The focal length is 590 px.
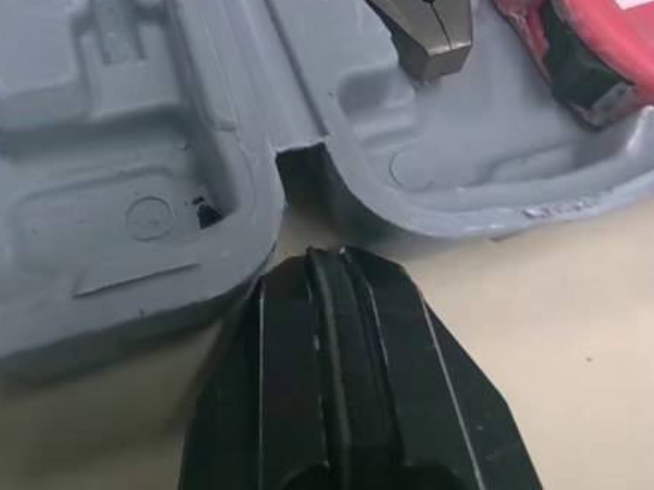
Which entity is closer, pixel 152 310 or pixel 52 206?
pixel 152 310

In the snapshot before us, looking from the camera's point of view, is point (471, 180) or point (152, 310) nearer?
point (152, 310)

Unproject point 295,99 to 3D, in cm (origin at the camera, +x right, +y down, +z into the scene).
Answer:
(-0.5, -2.2, 8.8)

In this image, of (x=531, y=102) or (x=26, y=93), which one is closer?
(x=26, y=93)

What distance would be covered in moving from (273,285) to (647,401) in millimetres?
66

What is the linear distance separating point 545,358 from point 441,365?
39 mm

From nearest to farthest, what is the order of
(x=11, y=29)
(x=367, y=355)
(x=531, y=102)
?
(x=367, y=355) < (x=11, y=29) < (x=531, y=102)

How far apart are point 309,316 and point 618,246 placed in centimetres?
6.5

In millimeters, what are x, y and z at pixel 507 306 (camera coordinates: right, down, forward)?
(30, 10, 101)

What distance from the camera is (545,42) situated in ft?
0.364

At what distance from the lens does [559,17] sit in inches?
4.19

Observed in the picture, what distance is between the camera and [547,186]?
93mm

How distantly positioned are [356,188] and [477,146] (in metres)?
0.035

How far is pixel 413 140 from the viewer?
0.103 meters

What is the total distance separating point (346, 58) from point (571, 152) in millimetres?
43

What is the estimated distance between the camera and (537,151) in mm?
107

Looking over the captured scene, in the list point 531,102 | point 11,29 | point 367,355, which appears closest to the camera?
point 367,355

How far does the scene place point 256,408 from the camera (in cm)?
6.1

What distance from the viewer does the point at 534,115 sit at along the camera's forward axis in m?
0.111

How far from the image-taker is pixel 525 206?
0.089m

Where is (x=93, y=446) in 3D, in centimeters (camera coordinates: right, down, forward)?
(-3.5, 3.0, 8.6)

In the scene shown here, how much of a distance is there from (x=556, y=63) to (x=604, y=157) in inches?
0.92

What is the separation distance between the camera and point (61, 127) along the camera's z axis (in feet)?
0.294
